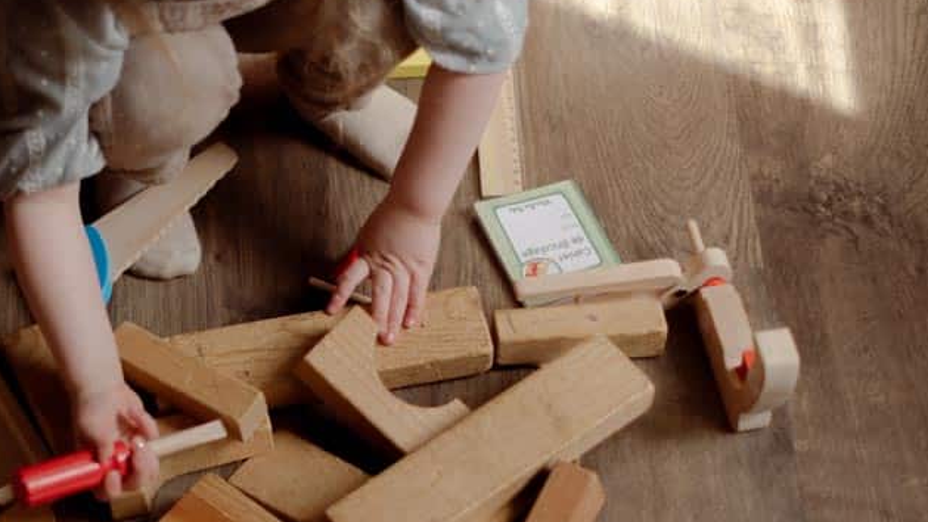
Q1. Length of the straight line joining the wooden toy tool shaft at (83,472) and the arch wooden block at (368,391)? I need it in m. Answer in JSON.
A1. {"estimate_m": 0.169}

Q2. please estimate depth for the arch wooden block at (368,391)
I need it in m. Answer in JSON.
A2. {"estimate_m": 1.158}

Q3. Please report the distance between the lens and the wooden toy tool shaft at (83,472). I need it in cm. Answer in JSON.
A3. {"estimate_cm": 110.6}

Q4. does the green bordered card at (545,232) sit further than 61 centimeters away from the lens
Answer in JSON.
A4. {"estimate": true}

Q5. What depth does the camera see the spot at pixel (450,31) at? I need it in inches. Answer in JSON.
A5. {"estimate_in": 43.9}

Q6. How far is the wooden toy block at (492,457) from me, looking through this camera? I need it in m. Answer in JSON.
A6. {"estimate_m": 1.128}

